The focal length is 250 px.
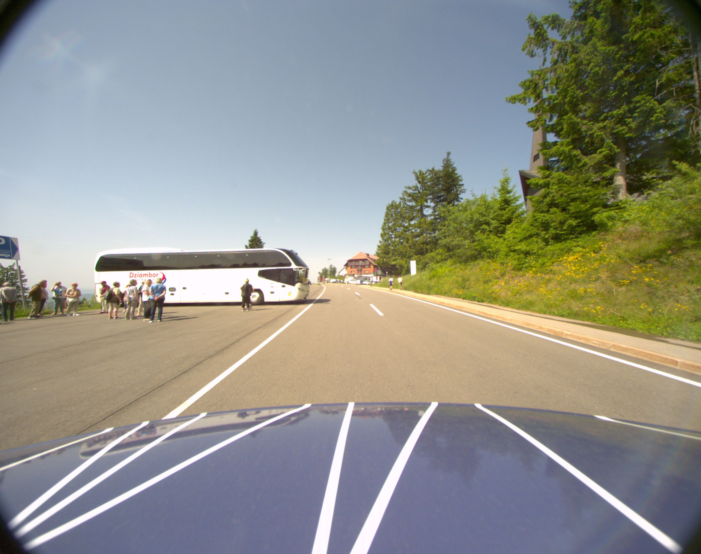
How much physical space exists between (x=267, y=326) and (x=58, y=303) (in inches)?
481

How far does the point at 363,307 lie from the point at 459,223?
12359 mm

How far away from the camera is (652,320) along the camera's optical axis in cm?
661

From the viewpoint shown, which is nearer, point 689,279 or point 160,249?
point 689,279

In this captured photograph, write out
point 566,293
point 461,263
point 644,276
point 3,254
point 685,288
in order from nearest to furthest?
point 685,288, point 644,276, point 566,293, point 3,254, point 461,263

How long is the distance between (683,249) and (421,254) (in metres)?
40.7

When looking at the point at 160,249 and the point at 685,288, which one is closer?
the point at 685,288

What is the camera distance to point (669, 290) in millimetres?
7271

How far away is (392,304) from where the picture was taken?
1478cm

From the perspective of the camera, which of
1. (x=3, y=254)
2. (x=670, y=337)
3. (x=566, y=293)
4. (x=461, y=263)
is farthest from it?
(x=461, y=263)

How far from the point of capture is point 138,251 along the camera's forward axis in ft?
49.7

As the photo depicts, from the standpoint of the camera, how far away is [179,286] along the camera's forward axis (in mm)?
14605

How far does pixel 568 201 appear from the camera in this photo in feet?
41.4

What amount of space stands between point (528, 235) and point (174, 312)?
20.7 metres

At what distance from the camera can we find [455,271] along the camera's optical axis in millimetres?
22647

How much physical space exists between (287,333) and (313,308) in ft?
19.0

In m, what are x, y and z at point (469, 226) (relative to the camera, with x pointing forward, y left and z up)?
(19.03, -9.12, 4.13)

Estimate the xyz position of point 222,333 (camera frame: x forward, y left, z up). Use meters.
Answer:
(7.78, 4.09, -1.70)

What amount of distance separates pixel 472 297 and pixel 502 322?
6668 mm

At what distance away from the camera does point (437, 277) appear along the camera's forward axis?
78.0ft

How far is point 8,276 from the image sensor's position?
53.2m

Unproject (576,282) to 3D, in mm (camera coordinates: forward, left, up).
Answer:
(10189, -9319, -117)

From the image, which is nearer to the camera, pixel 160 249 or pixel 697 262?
pixel 697 262
